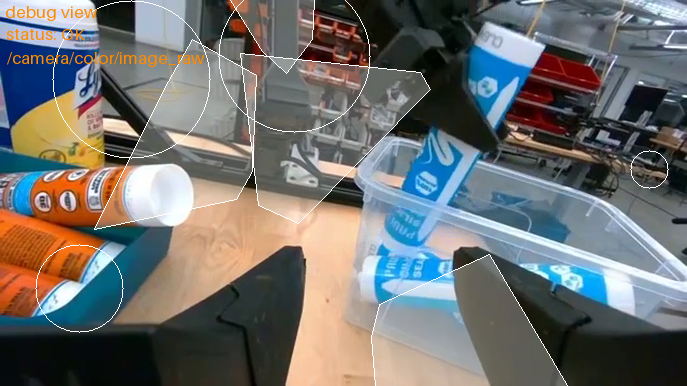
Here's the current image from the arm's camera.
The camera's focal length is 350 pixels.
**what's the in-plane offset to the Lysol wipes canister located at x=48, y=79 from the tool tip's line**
left: 33.0 centimetres, up: 4.4 centimetres

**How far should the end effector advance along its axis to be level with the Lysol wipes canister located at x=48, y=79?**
about 29.1 centimetres

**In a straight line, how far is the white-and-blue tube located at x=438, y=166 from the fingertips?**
about 17.4 centimetres

